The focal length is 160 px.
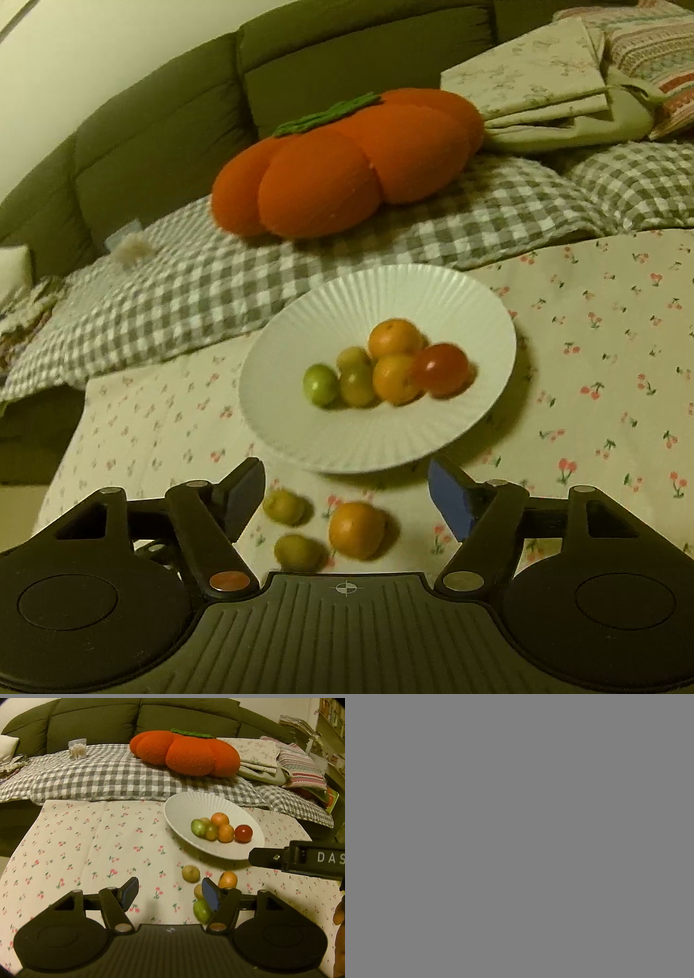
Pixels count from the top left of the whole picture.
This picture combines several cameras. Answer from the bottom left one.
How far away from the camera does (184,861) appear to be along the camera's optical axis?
0.847ft

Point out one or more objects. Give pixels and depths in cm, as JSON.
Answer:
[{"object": "green fruit", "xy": [198, 826], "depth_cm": 27.7}, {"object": "cherry-print cloth", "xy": [90, 849], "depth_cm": 25.5}, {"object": "white ribbed plate", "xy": [185, 805], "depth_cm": 33.5}]

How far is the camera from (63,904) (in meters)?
0.071

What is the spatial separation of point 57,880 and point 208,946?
239mm

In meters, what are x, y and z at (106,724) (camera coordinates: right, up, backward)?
(-0.338, 0.625, -0.627)

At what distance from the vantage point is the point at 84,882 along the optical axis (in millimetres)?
206

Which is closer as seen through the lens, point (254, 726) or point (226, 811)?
point (226, 811)

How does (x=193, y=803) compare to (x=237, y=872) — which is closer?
(x=237, y=872)

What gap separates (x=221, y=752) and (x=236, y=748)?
319mm

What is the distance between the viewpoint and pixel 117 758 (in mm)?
432

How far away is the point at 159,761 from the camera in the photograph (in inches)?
14.78

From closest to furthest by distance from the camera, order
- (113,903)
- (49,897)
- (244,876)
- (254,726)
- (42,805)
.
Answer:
(113,903) < (49,897) < (244,876) < (42,805) < (254,726)

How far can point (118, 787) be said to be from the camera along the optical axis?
0.359 m

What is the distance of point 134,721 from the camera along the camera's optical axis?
67.1cm

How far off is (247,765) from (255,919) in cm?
64.5

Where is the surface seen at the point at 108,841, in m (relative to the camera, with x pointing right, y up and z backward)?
(-0.111, 0.002, -0.272)

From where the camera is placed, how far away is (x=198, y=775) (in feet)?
1.270

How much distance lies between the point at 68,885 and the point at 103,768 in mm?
315
